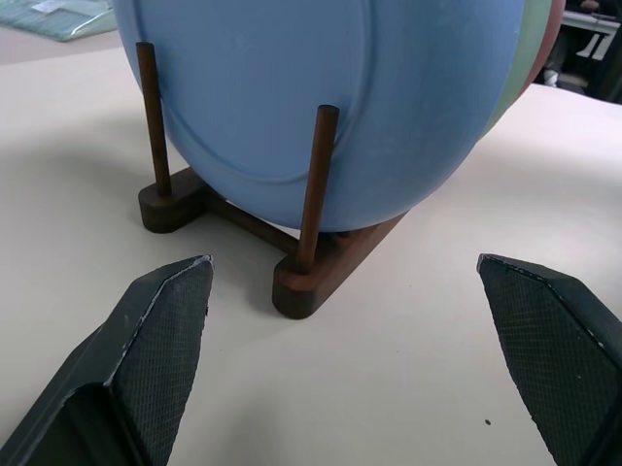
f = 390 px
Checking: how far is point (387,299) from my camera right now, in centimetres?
approx. 20.1 centimetres
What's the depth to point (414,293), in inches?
approx. 8.1 inches
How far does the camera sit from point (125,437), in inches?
approx. 2.3 inches
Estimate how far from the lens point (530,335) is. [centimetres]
approx. 8.0 centimetres
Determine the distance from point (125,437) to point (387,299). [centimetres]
approx. 15.8 centimetres
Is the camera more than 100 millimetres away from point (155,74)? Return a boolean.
true
